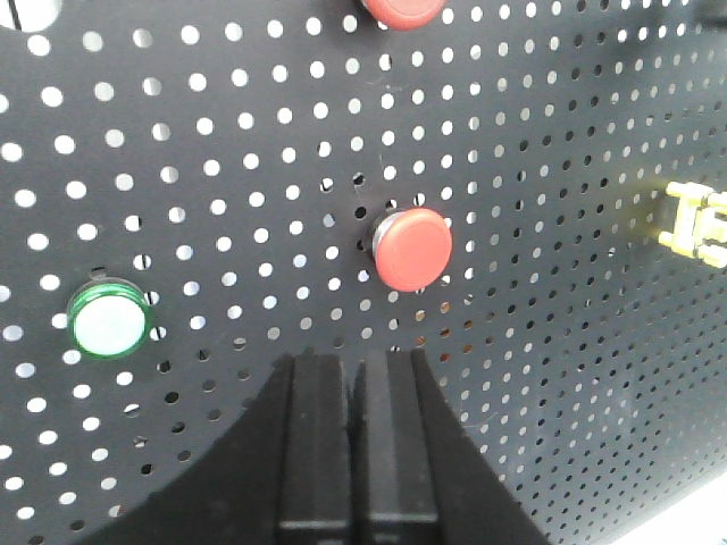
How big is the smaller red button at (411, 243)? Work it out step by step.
Actual size ≈ 3.8 cm
Edges: (403, 210), (423, 288)
Apparent size = √((423 - 403)² + (288 - 210)²) = 81 px
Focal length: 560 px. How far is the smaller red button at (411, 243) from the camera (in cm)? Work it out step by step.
Depth = focal length · actual size / apparent size = 560 · 3.8 / 81 = 26.3 cm
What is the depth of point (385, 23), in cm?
21.1
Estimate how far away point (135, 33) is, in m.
0.194
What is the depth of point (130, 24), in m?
0.192
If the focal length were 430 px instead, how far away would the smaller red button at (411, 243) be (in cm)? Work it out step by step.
Depth = focal length · actual size / apparent size = 430 · 3.8 / 81 = 20.2 cm
